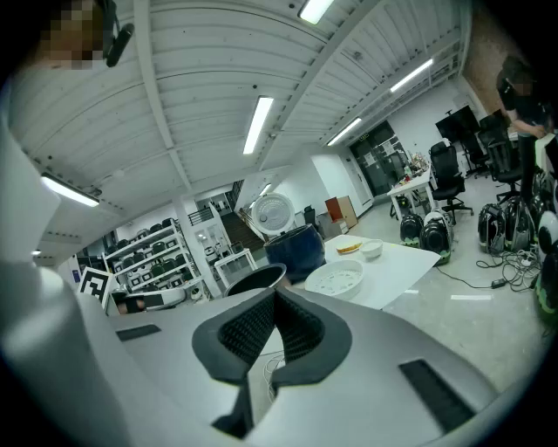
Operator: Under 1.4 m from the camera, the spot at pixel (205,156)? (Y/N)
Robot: N
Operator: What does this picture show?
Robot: It shows a gripper's view of a table with containers on it in a large, brightly lit workspace.
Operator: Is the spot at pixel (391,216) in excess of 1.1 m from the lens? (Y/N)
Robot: Y
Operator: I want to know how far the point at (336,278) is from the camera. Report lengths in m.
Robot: 0.45 m
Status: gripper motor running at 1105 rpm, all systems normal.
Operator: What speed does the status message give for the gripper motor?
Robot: The gripper motor is running at 1105 rpm.
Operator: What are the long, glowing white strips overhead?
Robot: They are ceiling lights.
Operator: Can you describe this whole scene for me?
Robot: This is a wide, fisheye view of an indoor workspace with a white ceiling and long strip lights, seen from behind a gripper with dark textured fingers. A white table ahead holds a dark pot-like container and some pale dishes, with shelves full of dark items to the left. On the right are office chairs, a desk, a person in dark clothes and several black and green backpack-like items on the floor near some cables.
